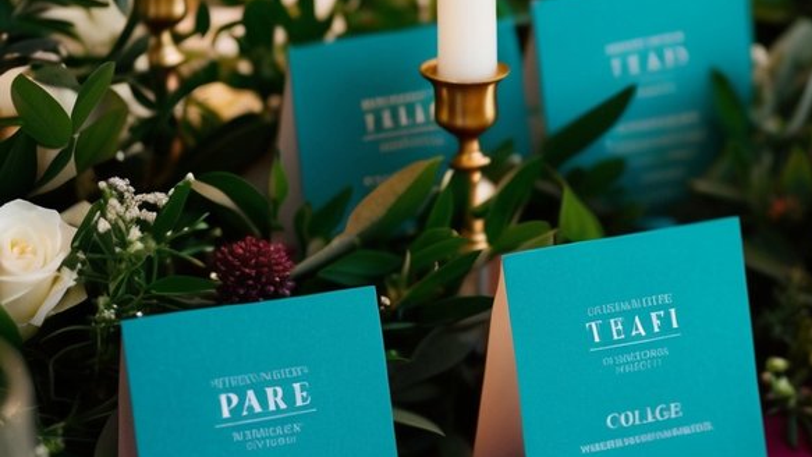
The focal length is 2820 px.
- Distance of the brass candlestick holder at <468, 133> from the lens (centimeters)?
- About 118.7 centimetres.
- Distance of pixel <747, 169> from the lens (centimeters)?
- About 131.7 centimetres.
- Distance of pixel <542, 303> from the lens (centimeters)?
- About 112.2 centimetres.
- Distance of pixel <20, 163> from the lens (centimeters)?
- About 116.2 centimetres.
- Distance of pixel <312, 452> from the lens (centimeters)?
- About 109.7 centimetres.
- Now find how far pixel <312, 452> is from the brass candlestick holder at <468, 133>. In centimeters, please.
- My estimate is 16.3 centimetres.
